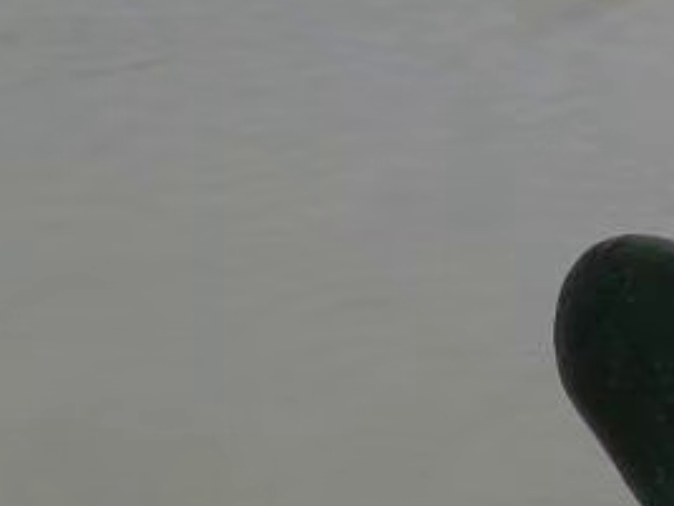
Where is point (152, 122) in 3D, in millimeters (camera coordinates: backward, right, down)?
(-255, -47, -33)

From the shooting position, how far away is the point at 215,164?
10.63 inches

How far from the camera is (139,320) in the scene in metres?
0.289

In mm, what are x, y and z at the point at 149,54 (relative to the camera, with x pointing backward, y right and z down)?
(-244, -45, -48)

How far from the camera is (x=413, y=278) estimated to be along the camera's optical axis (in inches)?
12.70

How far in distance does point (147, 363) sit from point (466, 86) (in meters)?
0.120

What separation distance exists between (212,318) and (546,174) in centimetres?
11.0

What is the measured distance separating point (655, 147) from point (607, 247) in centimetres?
23.9

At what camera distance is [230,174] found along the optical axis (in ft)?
0.899

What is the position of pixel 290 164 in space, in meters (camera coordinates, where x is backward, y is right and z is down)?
(-0.280, -0.013, -0.024)

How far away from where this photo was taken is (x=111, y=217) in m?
0.266

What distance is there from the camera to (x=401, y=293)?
0.324 m

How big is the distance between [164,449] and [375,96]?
0.129 meters

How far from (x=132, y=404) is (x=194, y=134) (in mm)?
90

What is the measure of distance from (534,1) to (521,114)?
0.113 feet

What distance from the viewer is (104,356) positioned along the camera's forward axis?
29.1 centimetres

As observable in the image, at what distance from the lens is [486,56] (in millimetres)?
286

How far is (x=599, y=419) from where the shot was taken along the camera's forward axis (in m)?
0.105
